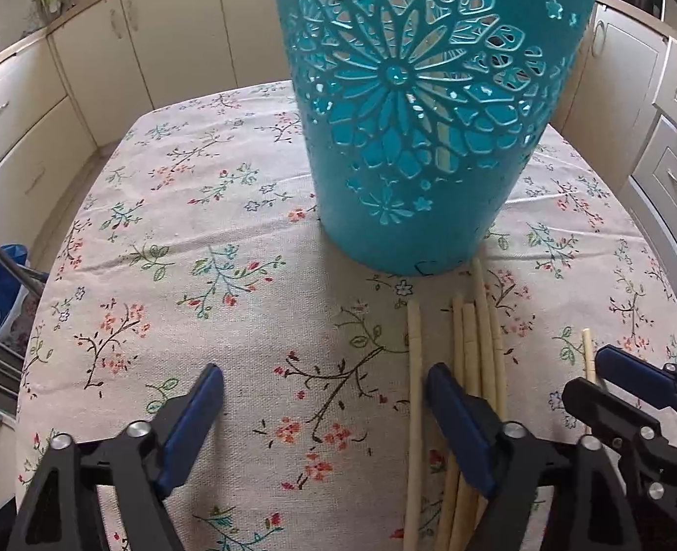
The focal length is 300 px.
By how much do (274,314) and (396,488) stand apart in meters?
0.09

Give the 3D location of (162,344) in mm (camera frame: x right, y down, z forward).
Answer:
(-84, 33, 125)

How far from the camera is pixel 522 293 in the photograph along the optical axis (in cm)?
14.5

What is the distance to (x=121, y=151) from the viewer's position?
23.4 centimetres

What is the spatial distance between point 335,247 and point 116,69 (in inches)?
51.01

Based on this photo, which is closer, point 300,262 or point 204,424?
point 204,424

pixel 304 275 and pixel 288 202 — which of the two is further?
pixel 288 202

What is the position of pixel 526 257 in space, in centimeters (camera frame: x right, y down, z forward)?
(11.5, -1.2, 15.9)

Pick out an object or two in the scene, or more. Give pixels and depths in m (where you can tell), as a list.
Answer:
- single chopstick (586,351)
- teal cut-out basket (404,140): 0.087 m

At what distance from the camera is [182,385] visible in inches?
4.55

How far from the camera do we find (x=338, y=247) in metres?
0.16

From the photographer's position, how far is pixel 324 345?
5.11 inches

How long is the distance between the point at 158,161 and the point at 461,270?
249 millimetres

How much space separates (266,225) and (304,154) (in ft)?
0.25

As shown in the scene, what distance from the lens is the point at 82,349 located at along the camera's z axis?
0.12 meters

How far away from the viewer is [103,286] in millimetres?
144

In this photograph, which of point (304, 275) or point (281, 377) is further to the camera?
point (304, 275)

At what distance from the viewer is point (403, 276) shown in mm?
151
